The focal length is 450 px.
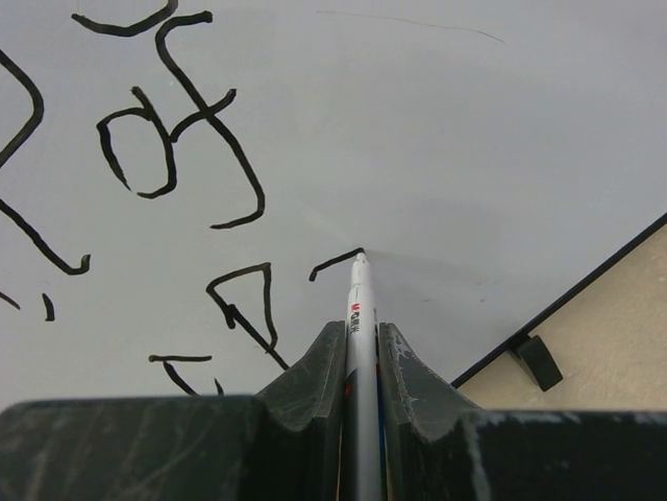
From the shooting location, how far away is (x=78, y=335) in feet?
0.600

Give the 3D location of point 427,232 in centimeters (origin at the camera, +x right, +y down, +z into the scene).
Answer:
(4.1, -0.8, 19.3)

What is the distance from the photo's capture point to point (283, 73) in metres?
0.157

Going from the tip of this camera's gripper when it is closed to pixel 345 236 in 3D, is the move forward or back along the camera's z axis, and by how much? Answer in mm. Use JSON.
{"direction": "forward", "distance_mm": 40}

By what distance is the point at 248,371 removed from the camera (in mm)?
206

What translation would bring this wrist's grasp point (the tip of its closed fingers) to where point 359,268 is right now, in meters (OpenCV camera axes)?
(0.000, -0.021, 0.030)

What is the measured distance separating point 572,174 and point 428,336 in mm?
100

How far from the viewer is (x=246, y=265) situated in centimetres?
18.4

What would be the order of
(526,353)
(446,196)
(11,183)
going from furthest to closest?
(526,353), (446,196), (11,183)

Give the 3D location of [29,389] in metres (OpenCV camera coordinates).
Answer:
(-0.121, 0.056, 0.189)

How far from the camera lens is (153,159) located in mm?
161

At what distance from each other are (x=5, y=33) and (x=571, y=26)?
0.622 feet

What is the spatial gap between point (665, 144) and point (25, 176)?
0.259m

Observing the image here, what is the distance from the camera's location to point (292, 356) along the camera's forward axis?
208mm

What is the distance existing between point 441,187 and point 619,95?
0.086 metres

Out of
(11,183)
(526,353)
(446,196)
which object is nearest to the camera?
(11,183)

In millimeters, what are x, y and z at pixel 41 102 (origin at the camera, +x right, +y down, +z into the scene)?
(-91, -46, 148)

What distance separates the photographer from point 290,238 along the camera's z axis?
183mm

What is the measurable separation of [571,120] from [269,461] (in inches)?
7.51

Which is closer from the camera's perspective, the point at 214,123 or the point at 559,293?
the point at 214,123

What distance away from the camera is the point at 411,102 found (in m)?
0.168

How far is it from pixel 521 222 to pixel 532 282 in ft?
0.116

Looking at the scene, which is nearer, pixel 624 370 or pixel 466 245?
pixel 466 245

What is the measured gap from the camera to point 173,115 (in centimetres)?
15.6

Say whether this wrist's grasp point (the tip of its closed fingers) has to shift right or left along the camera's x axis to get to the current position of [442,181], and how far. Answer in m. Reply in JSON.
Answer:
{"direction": "right", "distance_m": 0.035}

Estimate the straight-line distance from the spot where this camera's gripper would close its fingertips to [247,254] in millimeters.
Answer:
62

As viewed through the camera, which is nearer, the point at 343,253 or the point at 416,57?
the point at 416,57
